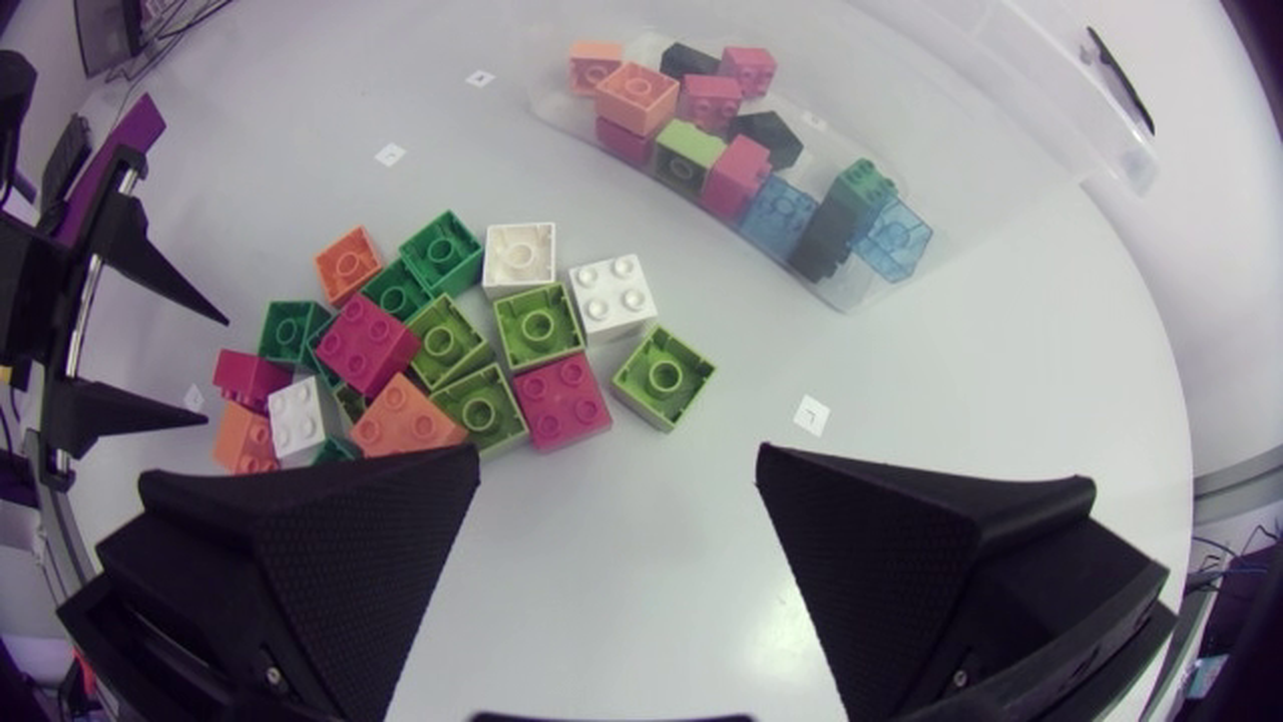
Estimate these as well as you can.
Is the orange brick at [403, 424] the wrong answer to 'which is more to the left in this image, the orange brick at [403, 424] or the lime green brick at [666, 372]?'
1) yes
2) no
2
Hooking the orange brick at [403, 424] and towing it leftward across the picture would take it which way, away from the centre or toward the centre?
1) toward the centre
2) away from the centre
2
